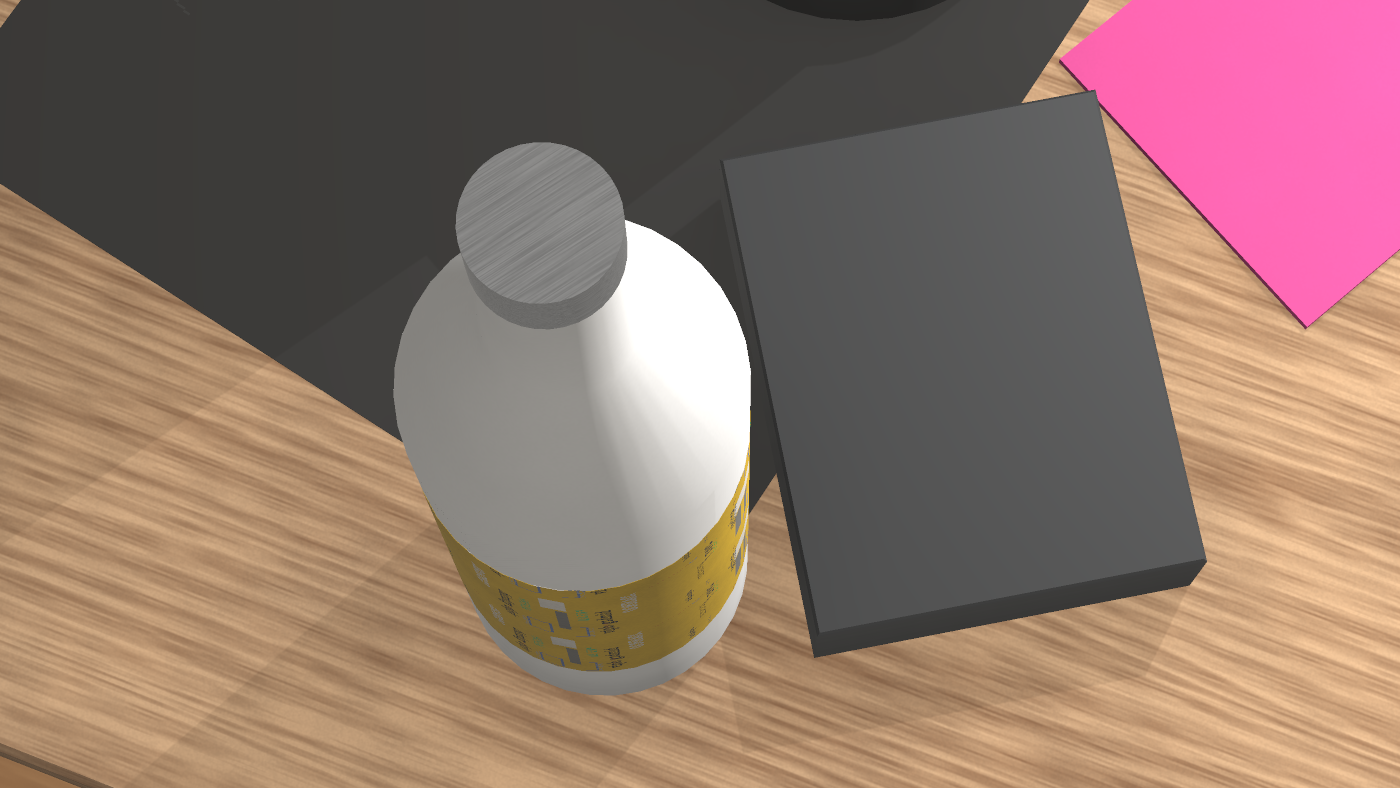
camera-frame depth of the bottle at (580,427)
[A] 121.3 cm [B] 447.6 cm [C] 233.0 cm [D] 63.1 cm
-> [D] 63.1 cm
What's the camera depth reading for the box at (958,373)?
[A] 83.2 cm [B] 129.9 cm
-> [A] 83.2 cm
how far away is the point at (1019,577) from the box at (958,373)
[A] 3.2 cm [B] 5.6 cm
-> [B] 5.6 cm
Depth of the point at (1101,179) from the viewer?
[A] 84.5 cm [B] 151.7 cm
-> [A] 84.5 cm
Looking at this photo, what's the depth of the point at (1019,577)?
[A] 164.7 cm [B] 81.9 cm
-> [B] 81.9 cm
